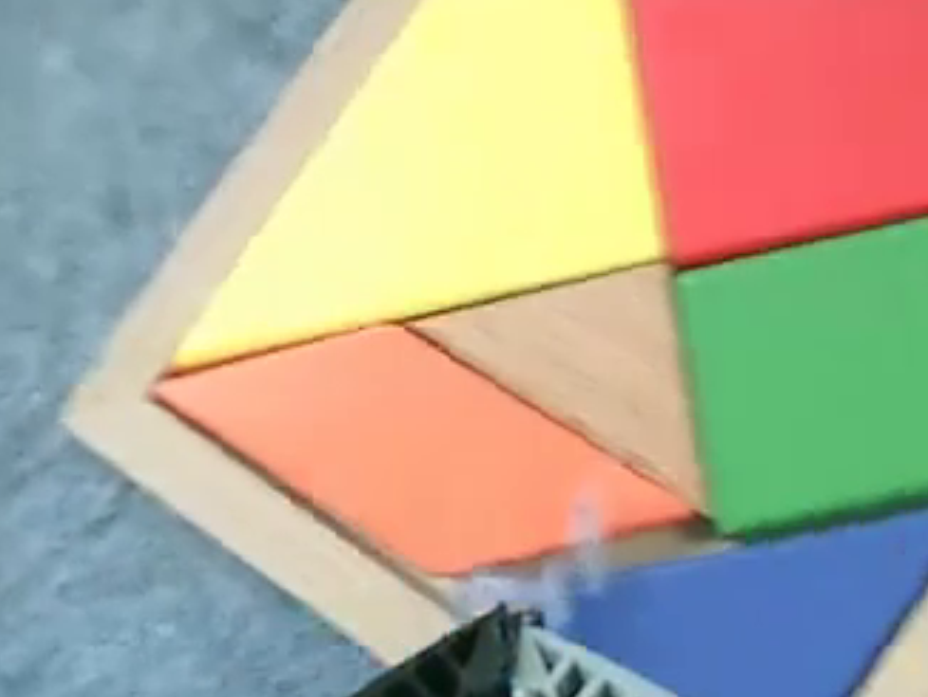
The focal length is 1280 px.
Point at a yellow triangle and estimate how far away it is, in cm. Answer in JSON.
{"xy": [482, 172], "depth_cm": 17.2}
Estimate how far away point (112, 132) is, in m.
0.191
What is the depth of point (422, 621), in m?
0.169
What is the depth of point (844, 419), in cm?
16.1
